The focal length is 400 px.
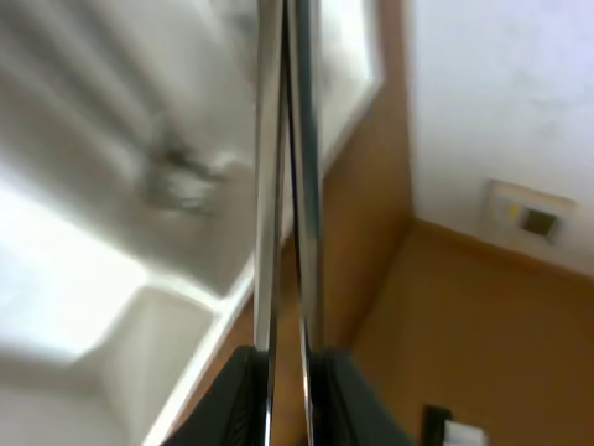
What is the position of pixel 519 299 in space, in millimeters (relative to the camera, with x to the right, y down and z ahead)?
(421, 144, 760)

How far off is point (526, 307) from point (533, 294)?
31 mm

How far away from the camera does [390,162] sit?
23.47 inches

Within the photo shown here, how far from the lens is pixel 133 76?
0.197 m

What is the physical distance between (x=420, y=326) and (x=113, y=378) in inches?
25.56

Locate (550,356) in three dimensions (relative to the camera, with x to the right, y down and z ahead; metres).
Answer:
(0.450, 0.237, 0.712)

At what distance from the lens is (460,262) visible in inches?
31.94

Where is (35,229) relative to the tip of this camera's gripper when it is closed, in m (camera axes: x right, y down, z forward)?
(-0.121, -0.031, 0.091)

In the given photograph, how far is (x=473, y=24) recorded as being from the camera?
1.461 feet

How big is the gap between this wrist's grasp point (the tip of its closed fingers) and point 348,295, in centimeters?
56.1

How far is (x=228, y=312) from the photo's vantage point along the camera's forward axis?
0.263 m

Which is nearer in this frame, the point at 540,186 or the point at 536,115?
the point at 536,115

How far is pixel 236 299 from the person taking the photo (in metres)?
0.266

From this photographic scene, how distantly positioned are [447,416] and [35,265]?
0.344 m

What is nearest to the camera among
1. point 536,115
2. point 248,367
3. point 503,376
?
point 248,367

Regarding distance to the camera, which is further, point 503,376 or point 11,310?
point 503,376

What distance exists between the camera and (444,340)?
0.757 meters

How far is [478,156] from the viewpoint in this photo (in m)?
0.622

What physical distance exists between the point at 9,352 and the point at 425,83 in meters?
0.540

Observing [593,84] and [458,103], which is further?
[458,103]

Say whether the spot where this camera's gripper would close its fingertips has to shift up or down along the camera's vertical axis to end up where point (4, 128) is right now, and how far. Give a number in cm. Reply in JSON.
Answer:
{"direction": "up", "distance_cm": 7.2}

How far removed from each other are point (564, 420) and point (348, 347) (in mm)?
375

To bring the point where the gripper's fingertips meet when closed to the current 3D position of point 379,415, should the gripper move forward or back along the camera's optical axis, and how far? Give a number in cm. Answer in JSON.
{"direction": "back", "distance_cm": 3.4}

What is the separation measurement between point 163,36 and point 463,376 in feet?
2.440

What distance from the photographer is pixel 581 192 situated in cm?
58.3

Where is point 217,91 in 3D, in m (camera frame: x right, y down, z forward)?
(-0.045, -0.074, 0.224)

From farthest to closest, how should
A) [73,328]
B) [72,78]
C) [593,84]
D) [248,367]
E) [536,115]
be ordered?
[536,115]
[593,84]
[73,328]
[72,78]
[248,367]
